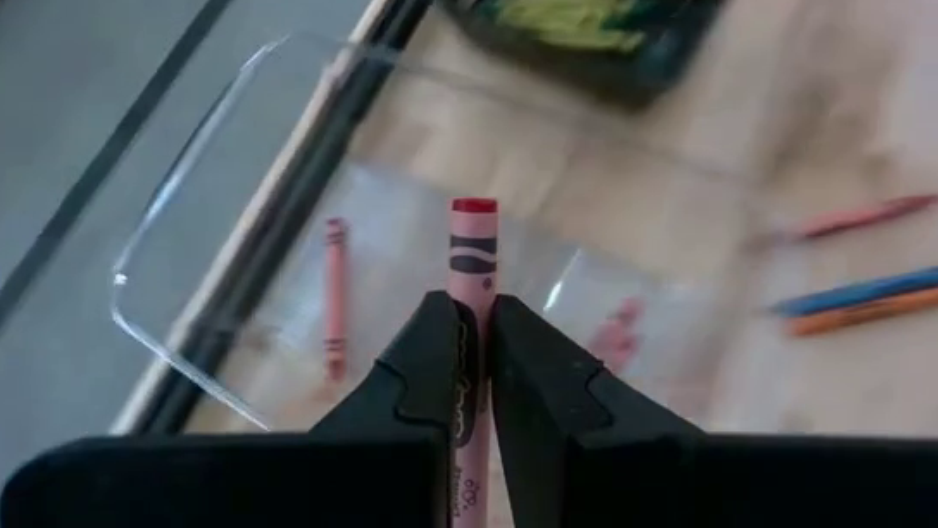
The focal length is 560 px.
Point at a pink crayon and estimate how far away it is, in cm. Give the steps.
Position in the image: (337, 226)
Opposite edges: (335, 380), (338, 220)
Apparent span = sqrt((338 - 335)^2 + (380 - 220)^2) = 160 px
True span: about 9.1 cm
Distance = focal length * true span / apparent span = 560 * 9.1 / 160 = 31.9 cm
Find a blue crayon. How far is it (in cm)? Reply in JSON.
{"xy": [926, 278], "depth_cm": 25.9}
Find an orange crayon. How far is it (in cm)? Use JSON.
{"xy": [816, 323], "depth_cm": 26.2}
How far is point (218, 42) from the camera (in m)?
1.560
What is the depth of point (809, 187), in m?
0.291
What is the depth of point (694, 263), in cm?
29.0
